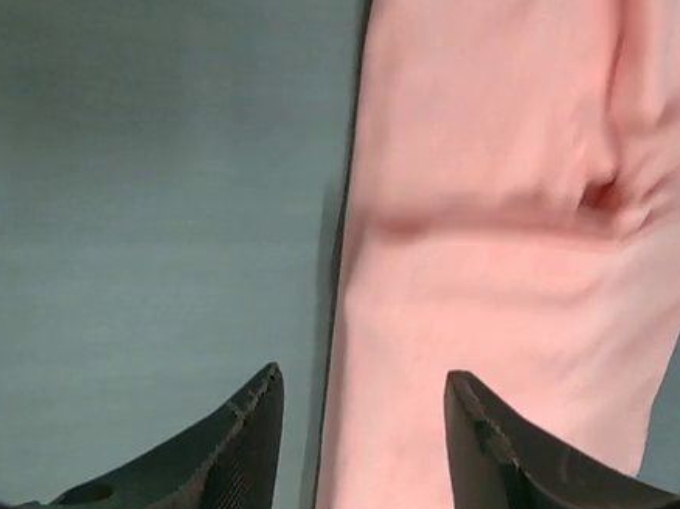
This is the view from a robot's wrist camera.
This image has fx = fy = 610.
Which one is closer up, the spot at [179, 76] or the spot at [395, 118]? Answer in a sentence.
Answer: Looking at the spot at [179, 76] and the spot at [395, 118], the camera sits closer to the spot at [179, 76].
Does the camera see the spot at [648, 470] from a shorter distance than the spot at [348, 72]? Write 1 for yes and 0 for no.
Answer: 0
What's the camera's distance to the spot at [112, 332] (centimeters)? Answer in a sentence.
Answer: Along the camera's viewing axis, the spot at [112, 332] is 23 cm out.
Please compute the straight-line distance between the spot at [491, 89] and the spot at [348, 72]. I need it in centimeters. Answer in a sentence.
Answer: The distance separating the spot at [491, 89] and the spot at [348, 72] is roughly 6 cm.
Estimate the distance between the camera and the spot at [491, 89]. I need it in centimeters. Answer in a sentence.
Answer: As far as I can tell, the spot at [491, 89] is 25 cm from the camera.
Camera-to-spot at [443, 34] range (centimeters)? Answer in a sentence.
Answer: Along the camera's viewing axis, the spot at [443, 34] is 24 cm out.
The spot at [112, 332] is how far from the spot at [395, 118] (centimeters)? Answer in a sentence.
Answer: The estimated distance from the spot at [112, 332] to the spot at [395, 118] is 13 cm.
